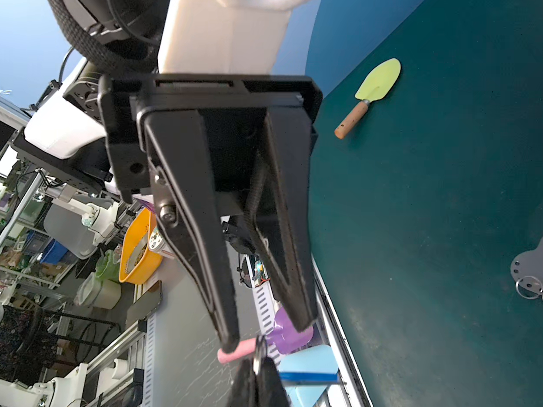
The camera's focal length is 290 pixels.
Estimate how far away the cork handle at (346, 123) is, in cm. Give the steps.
Physical size ≈ 9.3 cm
Edges: (336, 136), (367, 101)
Apparent size = √((367 − 336)² + (136 − 101)²) = 47 px
Depth = focal length × physical size ÷ apparent size = 290 × 9.3 ÷ 47 = 57.4 cm
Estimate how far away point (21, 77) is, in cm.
60.2
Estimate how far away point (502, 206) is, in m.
0.362
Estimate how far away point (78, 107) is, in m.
0.252
